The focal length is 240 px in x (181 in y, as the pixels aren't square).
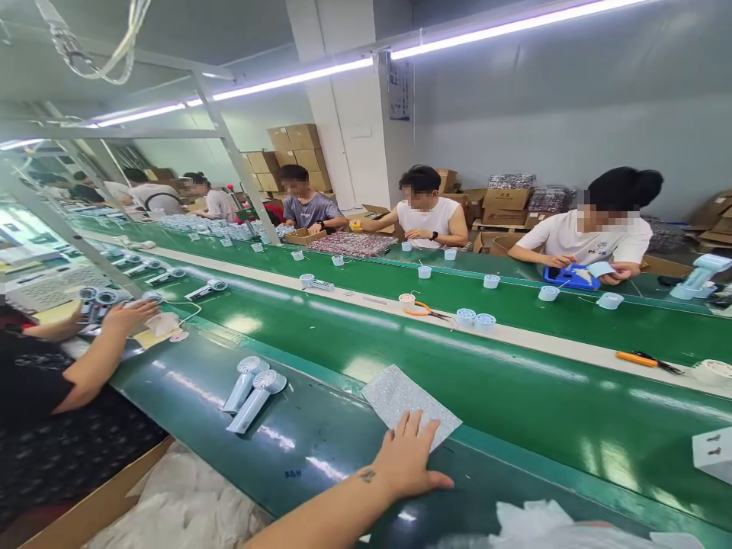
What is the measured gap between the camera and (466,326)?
28.94 inches

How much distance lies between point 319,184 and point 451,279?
12.286 feet

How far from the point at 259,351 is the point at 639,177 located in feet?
4.914

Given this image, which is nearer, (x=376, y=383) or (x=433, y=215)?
(x=376, y=383)

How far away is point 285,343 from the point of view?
782 millimetres

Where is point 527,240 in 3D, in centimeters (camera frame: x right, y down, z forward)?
(81.9, -22.8, 114.6)

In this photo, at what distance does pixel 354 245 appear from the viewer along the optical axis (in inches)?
55.81

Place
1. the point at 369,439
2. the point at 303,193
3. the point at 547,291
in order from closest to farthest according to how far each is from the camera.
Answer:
the point at 369,439, the point at 547,291, the point at 303,193

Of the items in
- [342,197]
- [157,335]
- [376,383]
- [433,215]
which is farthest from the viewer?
[342,197]

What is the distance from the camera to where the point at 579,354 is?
0.588 m

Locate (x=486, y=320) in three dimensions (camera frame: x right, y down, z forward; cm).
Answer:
(36.8, 18.3, 70.2)

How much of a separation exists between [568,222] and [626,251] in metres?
0.280

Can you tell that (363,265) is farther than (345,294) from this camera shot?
Yes

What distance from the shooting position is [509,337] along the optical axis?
0.656m

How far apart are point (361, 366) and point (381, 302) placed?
31.6 centimetres

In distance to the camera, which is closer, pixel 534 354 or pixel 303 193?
pixel 534 354

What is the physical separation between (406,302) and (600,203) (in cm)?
98.4

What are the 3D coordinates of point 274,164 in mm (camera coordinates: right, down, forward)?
(-1438, -2326, 3987)

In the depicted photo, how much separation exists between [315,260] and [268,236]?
1.807 ft

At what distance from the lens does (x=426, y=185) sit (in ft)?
4.100

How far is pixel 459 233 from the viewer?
52.31 inches

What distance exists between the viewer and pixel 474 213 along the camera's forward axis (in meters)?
3.654

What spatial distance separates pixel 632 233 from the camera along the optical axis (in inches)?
33.83
